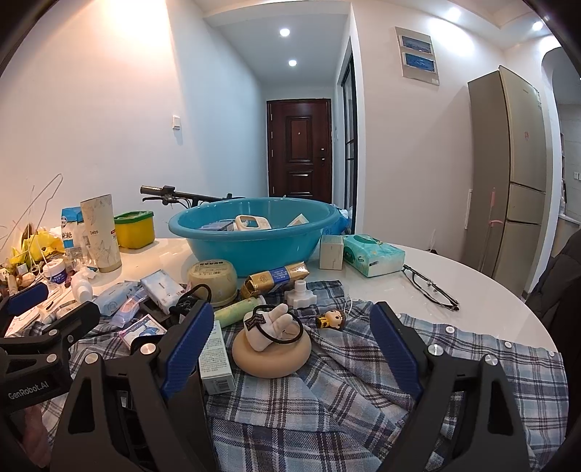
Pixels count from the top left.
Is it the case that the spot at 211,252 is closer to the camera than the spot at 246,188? Yes.
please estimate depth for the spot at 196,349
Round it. Around 8 cm.
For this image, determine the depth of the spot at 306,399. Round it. Around 15 cm.
